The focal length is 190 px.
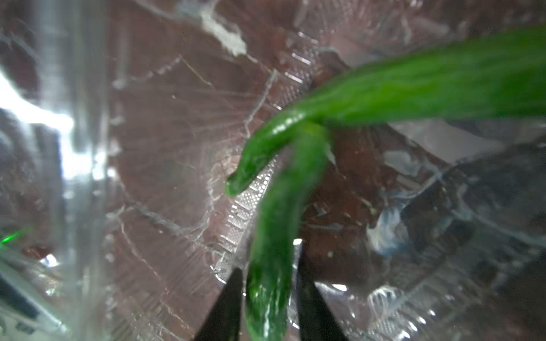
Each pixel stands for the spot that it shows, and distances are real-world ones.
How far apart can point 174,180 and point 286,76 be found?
0.07 metres

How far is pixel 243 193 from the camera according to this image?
91 millimetres

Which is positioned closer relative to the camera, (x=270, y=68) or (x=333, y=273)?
(x=270, y=68)

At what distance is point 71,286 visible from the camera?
172mm

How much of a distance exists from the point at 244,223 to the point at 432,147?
81 millimetres

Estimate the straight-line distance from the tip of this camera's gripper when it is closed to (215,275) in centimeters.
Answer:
3.9

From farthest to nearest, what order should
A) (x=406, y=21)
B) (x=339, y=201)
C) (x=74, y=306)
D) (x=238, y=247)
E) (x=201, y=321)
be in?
(x=74, y=306) > (x=201, y=321) > (x=238, y=247) > (x=339, y=201) > (x=406, y=21)

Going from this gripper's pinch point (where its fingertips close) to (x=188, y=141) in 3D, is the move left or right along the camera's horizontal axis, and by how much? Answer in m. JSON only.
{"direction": "left", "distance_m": 0.038}

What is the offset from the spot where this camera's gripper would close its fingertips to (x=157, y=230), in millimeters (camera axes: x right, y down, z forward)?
(-68, -15, 21)

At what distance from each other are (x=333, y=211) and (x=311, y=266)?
30 millimetres

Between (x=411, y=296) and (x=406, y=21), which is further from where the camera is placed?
(x=411, y=296)

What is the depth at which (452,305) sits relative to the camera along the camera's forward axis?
0.260 feet

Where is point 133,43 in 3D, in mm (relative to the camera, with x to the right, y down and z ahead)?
(-58, -50, 83)

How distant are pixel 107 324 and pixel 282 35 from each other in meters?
0.26

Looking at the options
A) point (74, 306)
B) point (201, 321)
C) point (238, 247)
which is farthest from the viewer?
point (74, 306)

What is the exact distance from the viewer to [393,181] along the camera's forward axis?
0.07 metres

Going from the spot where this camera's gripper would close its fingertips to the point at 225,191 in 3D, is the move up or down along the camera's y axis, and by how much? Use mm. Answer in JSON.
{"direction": "up", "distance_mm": 40}

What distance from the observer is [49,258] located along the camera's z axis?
166mm

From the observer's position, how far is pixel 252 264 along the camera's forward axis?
8.3 centimetres

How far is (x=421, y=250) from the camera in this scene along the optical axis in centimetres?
7.6

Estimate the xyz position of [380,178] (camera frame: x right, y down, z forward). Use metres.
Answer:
(0.042, 0.004, 0.072)

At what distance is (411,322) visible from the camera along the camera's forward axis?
8.7 cm

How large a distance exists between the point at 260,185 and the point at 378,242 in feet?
0.18

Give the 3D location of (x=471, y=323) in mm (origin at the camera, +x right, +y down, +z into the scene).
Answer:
(84, 61, 80)

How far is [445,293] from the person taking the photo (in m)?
0.08

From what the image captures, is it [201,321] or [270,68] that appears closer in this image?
[270,68]

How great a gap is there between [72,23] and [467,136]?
16.4cm
